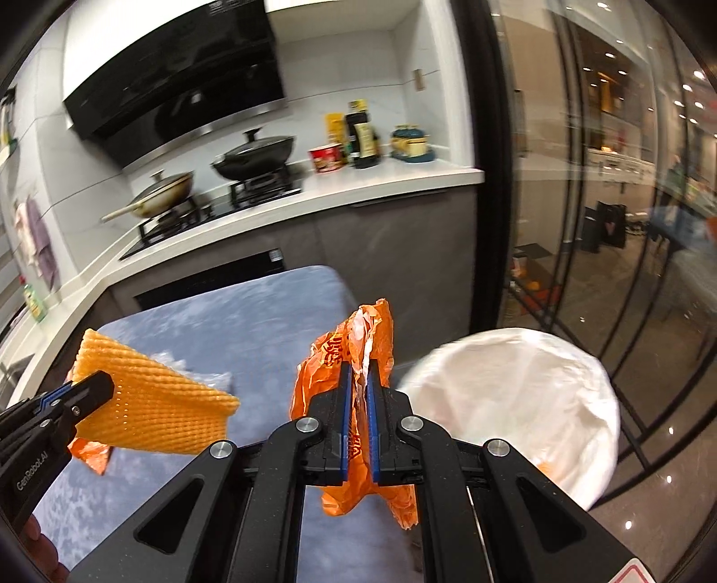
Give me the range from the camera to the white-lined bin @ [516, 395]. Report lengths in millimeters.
346 millimeters

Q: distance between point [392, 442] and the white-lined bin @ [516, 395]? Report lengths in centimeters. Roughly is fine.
36 centimeters

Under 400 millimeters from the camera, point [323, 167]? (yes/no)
No

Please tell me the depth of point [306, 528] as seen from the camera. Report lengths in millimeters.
174 millimeters

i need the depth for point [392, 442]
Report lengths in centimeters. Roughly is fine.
7 centimeters

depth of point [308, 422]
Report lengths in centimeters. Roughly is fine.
8 centimeters

